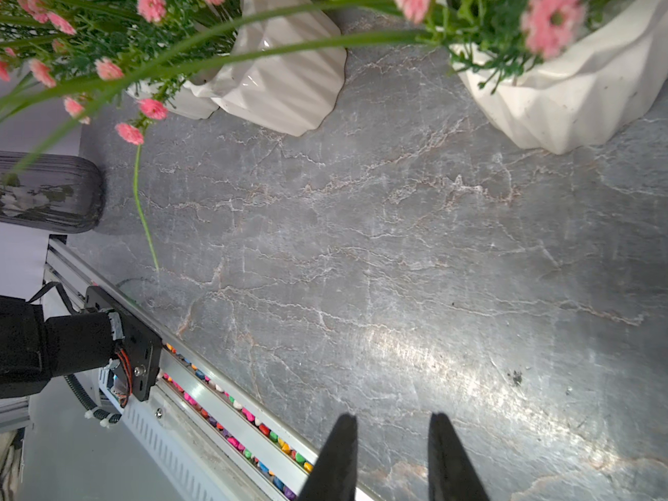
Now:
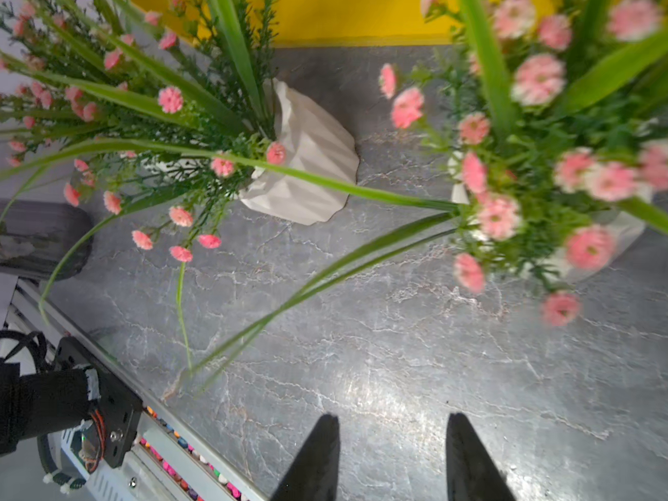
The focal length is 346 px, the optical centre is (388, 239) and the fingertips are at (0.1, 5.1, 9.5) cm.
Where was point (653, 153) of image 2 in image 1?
out of view
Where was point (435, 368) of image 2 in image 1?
[438, 269]
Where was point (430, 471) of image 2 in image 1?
[436, 379]
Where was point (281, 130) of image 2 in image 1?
[244, 4]
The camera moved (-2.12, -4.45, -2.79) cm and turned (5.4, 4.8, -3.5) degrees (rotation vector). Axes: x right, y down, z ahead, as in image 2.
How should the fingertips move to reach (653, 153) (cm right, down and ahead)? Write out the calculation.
In image 1: out of view, so can't triangulate
Estimated depth: about 7.8 cm
Right of the camera = (x - centre x) * depth / focal length = (653 - 388) * 7.8 / 346 = 6.0 cm
Down from the camera = (y - centre y) * depth / focal length = (153 - 239) * 7.8 / 346 = -1.9 cm
Offset = (right, down, depth) - fingertips = (6.0, -1.9, 7.8) - (0.1, 5.1, 9.5) = (5.9, -7.0, -1.7) cm
Is that point where the fingertips would close? no
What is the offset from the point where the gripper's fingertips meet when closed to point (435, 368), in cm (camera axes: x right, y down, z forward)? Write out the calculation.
In image 1: (438, 269)
Lens distortion: small, but non-square pixels can throw off triangulation
Estimated depth: about 24.0 cm
Right of the camera: about 3.2 cm
Down from the camera: about 8.3 cm
Offset = (right, down, depth) - fingertips = (3.2, 8.3, 24.0) - (0.1, 5.1, 9.5) = (3.1, 3.2, 14.5) cm
Is that point where the fingertips would close? no
